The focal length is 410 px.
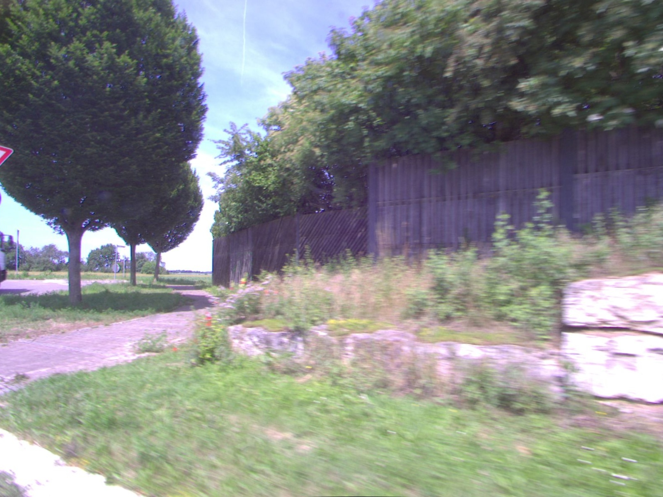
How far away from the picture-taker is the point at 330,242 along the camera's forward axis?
12614 millimetres

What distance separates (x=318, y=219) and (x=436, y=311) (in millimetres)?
8865

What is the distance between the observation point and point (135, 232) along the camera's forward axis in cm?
2000

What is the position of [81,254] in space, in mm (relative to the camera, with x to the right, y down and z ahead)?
(-7048, 186, 11956)

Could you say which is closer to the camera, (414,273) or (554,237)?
(554,237)

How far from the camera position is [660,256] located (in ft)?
12.2

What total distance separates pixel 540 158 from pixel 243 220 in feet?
49.0

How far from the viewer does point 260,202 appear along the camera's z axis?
1626cm

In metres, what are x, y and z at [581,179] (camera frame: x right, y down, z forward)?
(3.32, -0.88, 5.24)

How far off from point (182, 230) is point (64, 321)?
61.6 feet

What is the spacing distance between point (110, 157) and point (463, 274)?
9.25 meters

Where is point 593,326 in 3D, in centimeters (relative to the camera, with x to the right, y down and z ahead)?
(227, 65, 338)

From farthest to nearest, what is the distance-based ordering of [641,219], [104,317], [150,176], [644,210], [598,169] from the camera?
[150,176] > [104,317] > [598,169] > [641,219] > [644,210]

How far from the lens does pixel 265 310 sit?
238 inches

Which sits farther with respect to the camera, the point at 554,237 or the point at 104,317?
the point at 104,317

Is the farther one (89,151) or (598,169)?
(89,151)

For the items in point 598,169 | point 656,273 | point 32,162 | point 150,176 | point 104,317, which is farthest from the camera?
point 150,176

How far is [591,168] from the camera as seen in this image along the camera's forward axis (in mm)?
5183

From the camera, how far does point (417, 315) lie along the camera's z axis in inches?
187

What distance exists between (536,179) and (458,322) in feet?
8.10

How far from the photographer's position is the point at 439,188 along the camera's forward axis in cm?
631

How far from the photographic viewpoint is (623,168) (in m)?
4.97

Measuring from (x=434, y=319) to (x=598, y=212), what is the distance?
2731 mm
